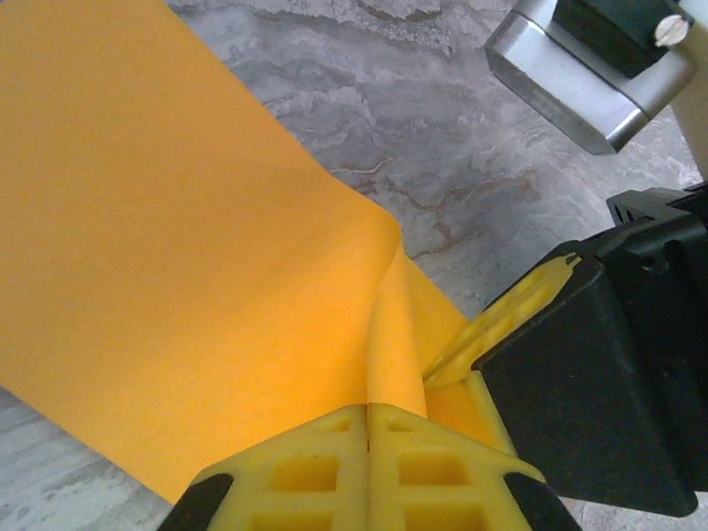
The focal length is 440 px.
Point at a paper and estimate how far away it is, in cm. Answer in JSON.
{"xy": [205, 295], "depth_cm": 11.6}
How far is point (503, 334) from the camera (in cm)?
11.4
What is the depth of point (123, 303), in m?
0.106
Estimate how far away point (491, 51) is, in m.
0.103
